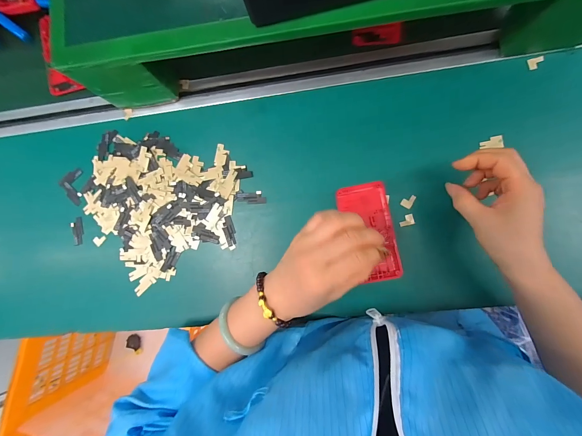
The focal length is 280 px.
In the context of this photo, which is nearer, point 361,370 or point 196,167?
point 361,370

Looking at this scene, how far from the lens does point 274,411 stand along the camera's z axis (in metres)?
0.218

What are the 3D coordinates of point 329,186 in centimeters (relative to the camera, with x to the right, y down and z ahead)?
(6.7, -5.5, 47.8)

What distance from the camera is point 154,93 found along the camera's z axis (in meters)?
0.366

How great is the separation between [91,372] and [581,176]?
5.242 feet

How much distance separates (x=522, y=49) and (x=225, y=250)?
442 mm

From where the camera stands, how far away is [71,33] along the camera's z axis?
30.1cm

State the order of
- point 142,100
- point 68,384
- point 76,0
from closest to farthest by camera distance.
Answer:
point 76,0 < point 142,100 < point 68,384

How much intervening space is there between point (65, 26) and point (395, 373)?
45.9 centimetres

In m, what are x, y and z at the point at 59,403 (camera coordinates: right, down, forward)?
(-0.750, 0.601, 0.904)

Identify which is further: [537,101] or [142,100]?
[537,101]

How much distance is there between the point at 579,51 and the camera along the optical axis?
1.905 ft

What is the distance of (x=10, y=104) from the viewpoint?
446 millimetres

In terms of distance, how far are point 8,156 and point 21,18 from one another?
35.5 cm

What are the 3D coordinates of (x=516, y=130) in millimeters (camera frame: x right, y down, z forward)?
(600, -234, 743)

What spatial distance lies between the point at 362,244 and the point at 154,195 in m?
0.297

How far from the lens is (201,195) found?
15.07 inches

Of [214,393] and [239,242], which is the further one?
[239,242]

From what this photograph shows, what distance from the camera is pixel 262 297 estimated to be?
0.279 m

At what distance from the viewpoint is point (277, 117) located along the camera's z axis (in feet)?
1.430

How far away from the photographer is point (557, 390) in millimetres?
211

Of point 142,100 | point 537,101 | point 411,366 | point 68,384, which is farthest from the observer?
point 68,384

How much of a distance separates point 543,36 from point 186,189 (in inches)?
18.36
